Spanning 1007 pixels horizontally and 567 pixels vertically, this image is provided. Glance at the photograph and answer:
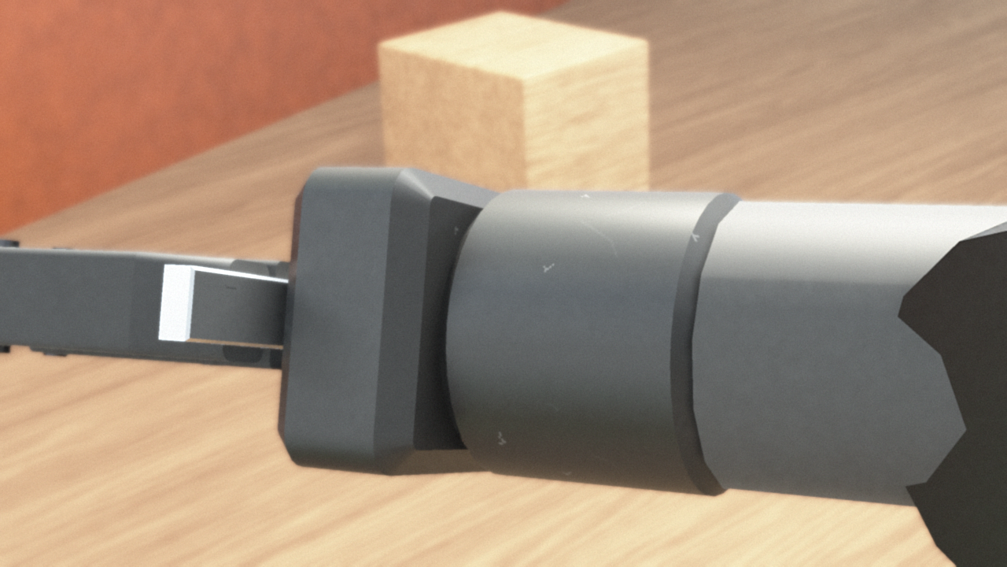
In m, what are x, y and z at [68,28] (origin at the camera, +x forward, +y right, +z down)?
(3.578, -0.924, -0.540)

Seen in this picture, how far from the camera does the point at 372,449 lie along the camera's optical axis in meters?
0.27

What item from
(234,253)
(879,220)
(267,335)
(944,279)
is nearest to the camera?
(944,279)

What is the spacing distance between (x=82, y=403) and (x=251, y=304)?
2.57 meters

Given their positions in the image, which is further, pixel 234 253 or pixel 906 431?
pixel 234 253

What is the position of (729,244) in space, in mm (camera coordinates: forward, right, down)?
(263, 35, -6)

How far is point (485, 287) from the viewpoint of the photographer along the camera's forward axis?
0.900 feet

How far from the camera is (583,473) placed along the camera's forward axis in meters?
0.28

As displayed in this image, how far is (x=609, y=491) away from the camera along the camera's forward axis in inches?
95.31

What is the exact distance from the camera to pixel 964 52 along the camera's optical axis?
4582 mm

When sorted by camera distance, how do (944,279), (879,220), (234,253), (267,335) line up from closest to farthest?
(944,279) < (879,220) < (267,335) < (234,253)

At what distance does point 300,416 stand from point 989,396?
0.11m

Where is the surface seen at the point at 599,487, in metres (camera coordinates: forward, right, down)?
(2.431, 0.138, 0.294)

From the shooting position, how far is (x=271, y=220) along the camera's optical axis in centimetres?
354.1

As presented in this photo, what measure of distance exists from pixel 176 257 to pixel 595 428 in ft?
0.25

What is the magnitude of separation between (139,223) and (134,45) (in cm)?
45.0

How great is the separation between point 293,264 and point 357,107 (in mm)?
4067

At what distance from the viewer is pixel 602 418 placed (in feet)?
0.88

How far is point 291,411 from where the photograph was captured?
27.9cm

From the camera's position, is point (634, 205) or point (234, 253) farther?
point (234, 253)

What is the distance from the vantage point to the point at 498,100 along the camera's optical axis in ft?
10.18

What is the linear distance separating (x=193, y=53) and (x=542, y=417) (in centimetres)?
375.8
